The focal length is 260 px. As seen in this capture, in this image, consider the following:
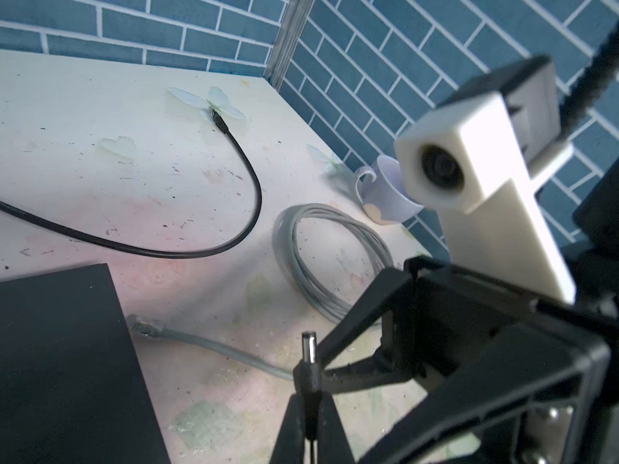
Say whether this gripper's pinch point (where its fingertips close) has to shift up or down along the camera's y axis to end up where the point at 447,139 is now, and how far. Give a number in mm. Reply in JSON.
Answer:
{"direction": "up", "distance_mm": 83}

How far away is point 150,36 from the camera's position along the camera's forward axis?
0.431 m

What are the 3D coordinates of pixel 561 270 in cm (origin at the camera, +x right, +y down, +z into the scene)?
(9.0, 1.3, 9.2)

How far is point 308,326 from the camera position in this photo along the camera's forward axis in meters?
0.281

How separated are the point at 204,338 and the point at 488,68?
1.897 feet

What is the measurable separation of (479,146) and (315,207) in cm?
32.0

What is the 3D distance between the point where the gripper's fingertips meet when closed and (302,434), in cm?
2.1

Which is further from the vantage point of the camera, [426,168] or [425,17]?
[425,17]

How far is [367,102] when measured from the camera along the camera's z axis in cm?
58.9

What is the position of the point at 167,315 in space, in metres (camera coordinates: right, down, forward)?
(-0.122, 0.067, 0.219)

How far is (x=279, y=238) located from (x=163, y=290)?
147 mm

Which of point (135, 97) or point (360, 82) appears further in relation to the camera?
point (360, 82)

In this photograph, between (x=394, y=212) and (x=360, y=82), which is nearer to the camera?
(x=394, y=212)

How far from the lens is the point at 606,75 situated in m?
0.089

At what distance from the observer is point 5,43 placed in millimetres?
324

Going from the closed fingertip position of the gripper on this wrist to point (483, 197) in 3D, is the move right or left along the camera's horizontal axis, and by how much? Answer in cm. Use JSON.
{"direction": "right", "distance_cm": 5.4}

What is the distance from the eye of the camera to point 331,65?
60.8cm

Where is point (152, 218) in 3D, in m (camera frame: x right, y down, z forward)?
(-0.160, -0.012, 0.267)

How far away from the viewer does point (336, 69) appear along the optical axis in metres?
0.606

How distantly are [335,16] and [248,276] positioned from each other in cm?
56.2

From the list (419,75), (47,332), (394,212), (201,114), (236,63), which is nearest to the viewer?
(47,332)

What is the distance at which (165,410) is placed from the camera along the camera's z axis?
0.179 m

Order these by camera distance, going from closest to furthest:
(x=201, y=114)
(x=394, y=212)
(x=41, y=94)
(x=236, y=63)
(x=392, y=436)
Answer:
1. (x=392, y=436)
2. (x=41, y=94)
3. (x=201, y=114)
4. (x=394, y=212)
5. (x=236, y=63)

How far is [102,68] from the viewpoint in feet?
1.187

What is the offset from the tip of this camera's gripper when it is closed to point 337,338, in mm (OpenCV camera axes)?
(13, -12, 26)

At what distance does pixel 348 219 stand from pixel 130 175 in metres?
0.289

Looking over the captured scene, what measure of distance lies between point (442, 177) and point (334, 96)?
60.1cm
